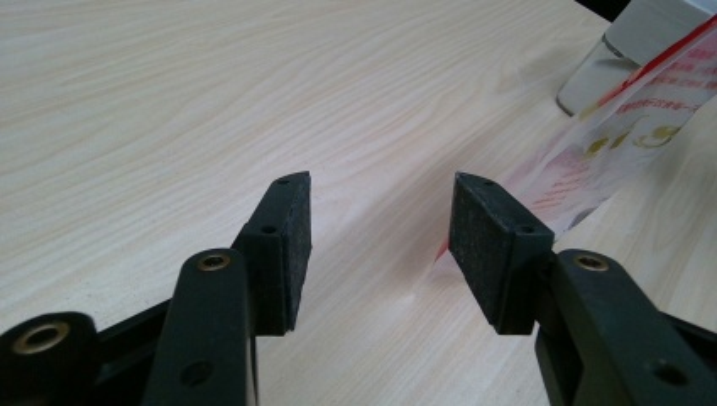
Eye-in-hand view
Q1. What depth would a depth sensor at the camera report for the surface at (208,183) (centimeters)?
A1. 22.5 cm.

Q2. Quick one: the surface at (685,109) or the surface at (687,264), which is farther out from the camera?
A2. The surface at (687,264).

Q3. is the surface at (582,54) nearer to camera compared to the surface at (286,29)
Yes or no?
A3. No.

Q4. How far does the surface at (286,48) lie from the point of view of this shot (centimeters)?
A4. 31.5 cm.

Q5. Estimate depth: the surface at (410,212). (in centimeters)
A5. 24.6 cm.

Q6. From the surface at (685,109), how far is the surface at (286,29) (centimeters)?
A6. 29.6 cm.

